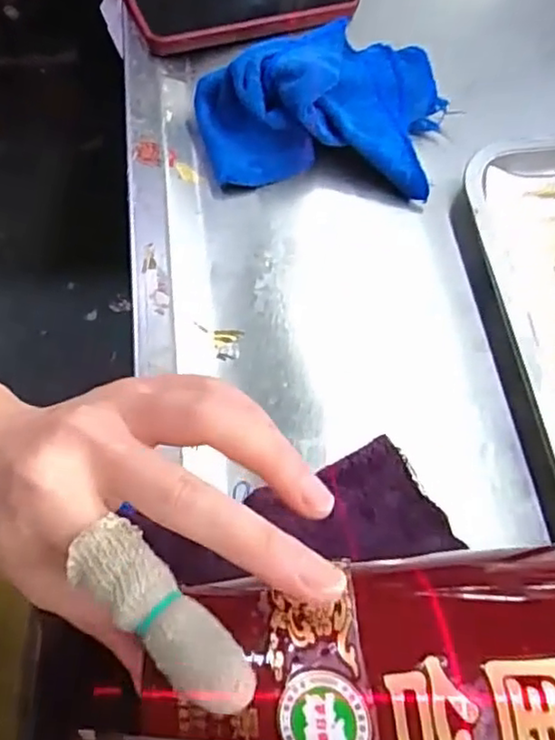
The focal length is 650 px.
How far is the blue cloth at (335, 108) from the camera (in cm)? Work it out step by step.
Edge pixels: (193, 110), (446, 110)
Physical size ~ 16.1 cm
Size in the image = 446 - 193 = 253 px
Distance from the camera = focal length * physical size / size in the image = 650 * 16.1 / 253 = 41.4 cm
